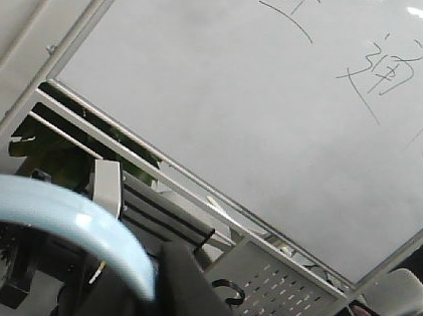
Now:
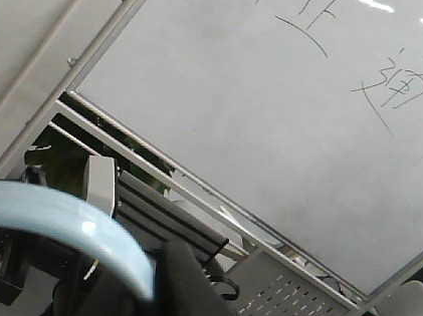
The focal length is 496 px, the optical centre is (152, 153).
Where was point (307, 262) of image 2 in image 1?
[295, 251]
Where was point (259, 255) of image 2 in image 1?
[246, 245]
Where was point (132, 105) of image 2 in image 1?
[114, 94]
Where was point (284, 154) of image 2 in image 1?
[270, 143]
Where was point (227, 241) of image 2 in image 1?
[214, 231]
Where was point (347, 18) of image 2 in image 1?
[332, 3]
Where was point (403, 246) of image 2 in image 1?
[389, 234]
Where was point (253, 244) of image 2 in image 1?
[240, 234]
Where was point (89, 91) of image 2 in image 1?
[71, 80]
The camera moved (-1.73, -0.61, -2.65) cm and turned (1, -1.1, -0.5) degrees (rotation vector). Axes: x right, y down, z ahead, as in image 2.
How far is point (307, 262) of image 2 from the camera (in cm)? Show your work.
Same point in image 1: (295, 251)
Lens distortion: small
Corrected for the turn = (295, 251) rotated by (-1, 1.1, 0.5) degrees = (305, 262)
Disparity in x = 305 − 307 = -2 px, too small to triangulate
Depth ≈ 157.3 cm
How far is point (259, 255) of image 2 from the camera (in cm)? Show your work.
Same point in image 1: (246, 245)
Lens distortion: small
Corrected for the turn = (246, 245) rotated by (-1, 1.1, 0.5) degrees = (255, 255)
Disparity in x = 255 − 259 = -4 px, too small to triangulate
Depth ≈ 153.1 cm
